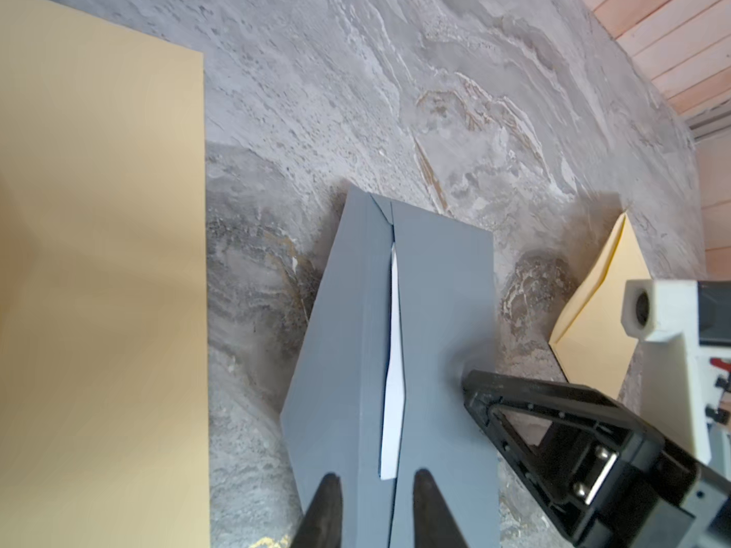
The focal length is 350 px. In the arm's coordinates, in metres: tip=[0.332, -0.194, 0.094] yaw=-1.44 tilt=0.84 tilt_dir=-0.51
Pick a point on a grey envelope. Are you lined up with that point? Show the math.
Grey envelope: pixel (332, 411)
Spot straight below the gripper: (284, 434)
Gap right in the image: about 0.023 m
Gap up in the image: about 0.008 m
Image right, in the arm's axes = (cos(yaw), sin(yaw)) = (cos(-1.44), sin(-1.44)) = (0.130, -0.991)
Image up, in the arm's axes = (-sin(yaw), cos(yaw)) = (0.991, 0.130)
Move = gap right * image right + gap up * image up = 0.023 * (0.130, -0.991) + 0.008 * (0.991, 0.130) = (0.011, -0.022) m
Goal = tip + move = (0.332, -0.194) + (0.011, -0.022) = (0.343, -0.216) m
Distance to move = sqrt(0.011^2 + (-0.022)^2) = 0.025 m
Lined up (within 0.02 m)? 0.025 >= 0.02, so no
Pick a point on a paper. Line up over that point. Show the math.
Paper: pixel (592, 344)
Spot straight below the gripper: (284, 434)
Gap right in the image: about 0.288 m
Gap up in the image: about 0.040 m
Image right, in the arm's axes = (cos(yaw), sin(yaw)) = (cos(-1.44), sin(-1.44)) = (0.130, -0.991)
Image up, in the arm's axes = (-sin(yaw), cos(yaw)) = (0.991, 0.130)
Move = gap right * image right + gap up * image up = 0.288 * (0.130, -0.991) + 0.040 * (0.991, 0.130) = (0.077, -0.280) m
Goal = tip + move = (0.332, -0.194) + (0.077, -0.280) = (0.409, -0.474) m
Distance to move = sqrt(0.077^2 + (-0.280)^2) = 0.290 m
Lined up to begin with (within 0.02 m)? 0.290 >= 0.02, so no
